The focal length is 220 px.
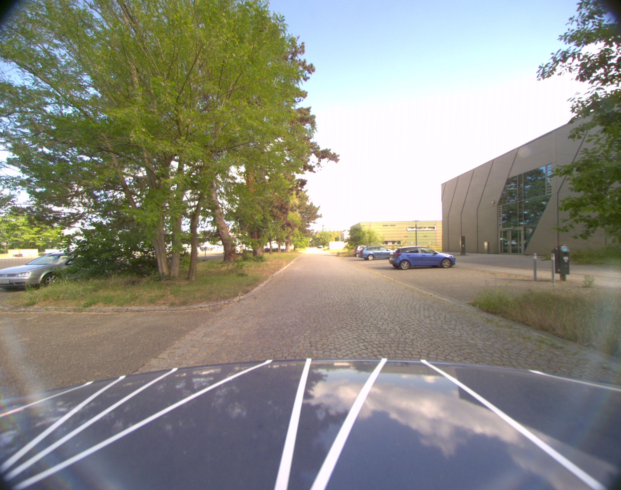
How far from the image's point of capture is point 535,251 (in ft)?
62.7

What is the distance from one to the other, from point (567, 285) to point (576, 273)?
3.84 metres

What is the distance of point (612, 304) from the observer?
17.4 feet

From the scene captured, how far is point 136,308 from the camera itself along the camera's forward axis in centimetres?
581

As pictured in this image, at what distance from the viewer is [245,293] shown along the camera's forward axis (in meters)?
7.69

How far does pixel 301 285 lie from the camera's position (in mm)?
9635

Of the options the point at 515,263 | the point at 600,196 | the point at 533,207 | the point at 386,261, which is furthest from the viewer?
the point at 533,207

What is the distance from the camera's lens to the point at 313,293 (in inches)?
309

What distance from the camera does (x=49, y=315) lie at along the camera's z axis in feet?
18.5

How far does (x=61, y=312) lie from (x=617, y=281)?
1842 centimetres

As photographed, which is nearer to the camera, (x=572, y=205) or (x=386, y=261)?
(x=572, y=205)

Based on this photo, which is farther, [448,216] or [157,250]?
[448,216]

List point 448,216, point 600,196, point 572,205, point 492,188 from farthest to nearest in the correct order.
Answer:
point 448,216 > point 492,188 > point 572,205 > point 600,196

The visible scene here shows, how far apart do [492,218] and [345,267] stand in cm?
1820

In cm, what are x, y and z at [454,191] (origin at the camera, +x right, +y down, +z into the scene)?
(1910, -702, 2978)

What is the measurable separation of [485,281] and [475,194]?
69.3ft

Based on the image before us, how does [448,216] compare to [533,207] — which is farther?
[533,207]

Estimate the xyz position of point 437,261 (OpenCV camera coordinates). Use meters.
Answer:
(8.02, 1.04, 14.06)

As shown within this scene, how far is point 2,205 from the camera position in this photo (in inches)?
276

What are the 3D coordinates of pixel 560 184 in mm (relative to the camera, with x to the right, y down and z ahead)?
(4270, -1034, 3852)

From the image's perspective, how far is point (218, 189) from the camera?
5708 mm

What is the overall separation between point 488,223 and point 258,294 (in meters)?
26.8

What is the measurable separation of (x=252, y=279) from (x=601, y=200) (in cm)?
1017
